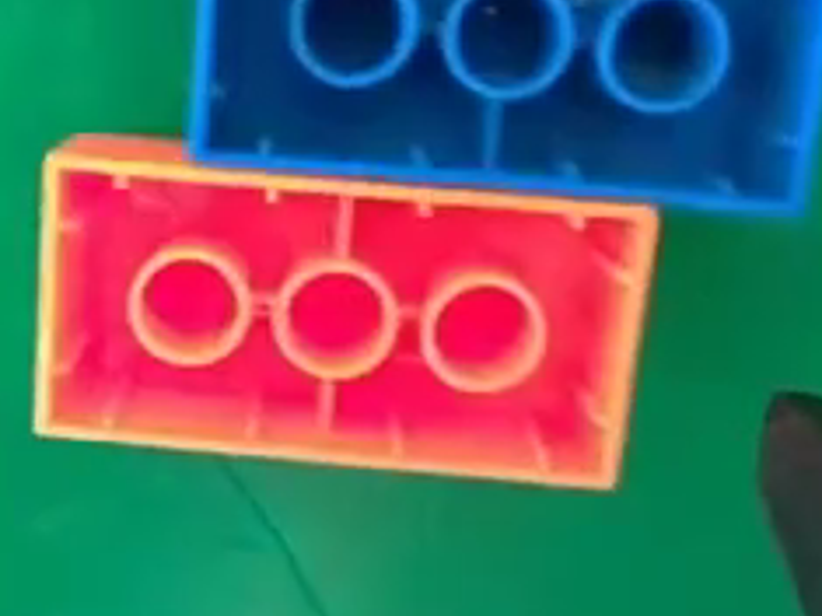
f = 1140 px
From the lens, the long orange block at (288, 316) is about 13.6 centimeters away.
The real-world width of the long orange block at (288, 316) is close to 3.4 centimeters.
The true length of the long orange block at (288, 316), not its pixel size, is 7.0 centimeters.
